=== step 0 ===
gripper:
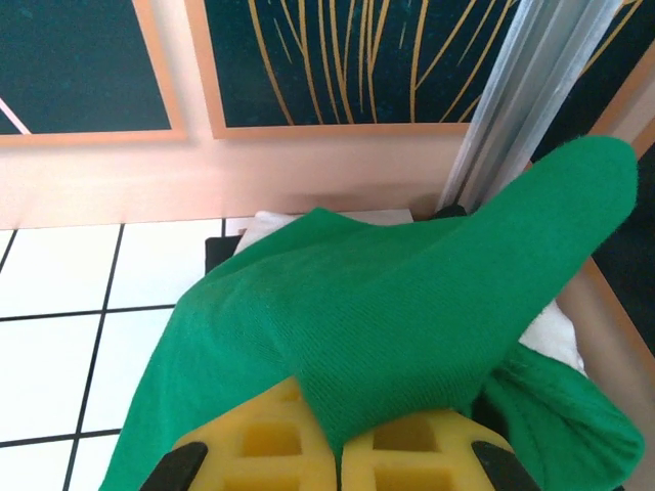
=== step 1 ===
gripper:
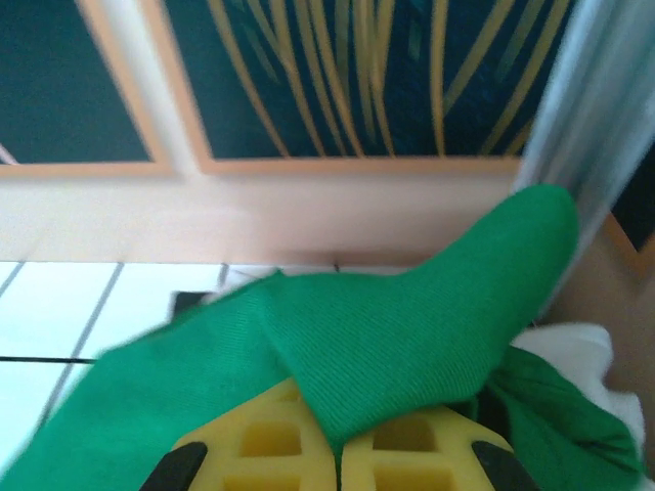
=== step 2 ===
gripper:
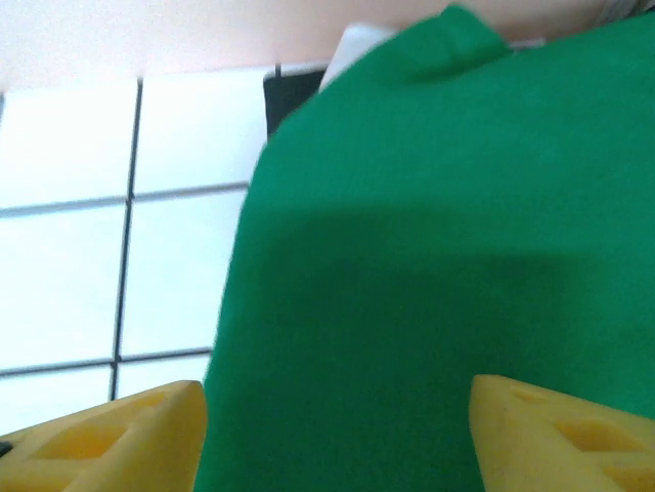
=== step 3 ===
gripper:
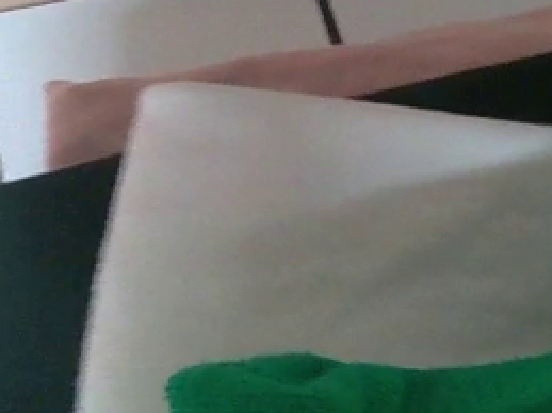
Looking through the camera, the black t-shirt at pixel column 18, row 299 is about 150 millimetres away.
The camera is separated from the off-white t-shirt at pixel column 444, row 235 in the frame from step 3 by 137 millimetres.
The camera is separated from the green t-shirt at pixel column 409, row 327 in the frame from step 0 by 70 millimetres.
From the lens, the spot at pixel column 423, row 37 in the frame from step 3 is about 216 millimetres away.
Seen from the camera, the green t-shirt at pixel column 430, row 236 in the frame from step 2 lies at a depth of 133 millimetres.
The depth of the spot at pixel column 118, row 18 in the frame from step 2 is 244 millimetres.
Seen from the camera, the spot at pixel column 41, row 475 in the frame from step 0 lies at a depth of 274 millimetres.
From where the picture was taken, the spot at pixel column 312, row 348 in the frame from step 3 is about 132 millimetres away.
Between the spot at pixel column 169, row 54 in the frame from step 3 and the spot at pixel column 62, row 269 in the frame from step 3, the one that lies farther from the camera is the spot at pixel column 169, row 54 in the frame from step 3.
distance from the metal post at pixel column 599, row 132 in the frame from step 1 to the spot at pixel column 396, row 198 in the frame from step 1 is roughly 125 millimetres
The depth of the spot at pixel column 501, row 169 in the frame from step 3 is 136 millimetres.
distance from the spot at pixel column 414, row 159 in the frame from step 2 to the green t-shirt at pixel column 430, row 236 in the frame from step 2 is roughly 29 millimetres
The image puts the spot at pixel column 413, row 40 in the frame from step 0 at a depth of 283 millimetres.
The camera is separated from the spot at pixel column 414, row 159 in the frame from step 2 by 141 millimetres.
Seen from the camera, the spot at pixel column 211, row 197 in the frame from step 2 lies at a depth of 252 millimetres.
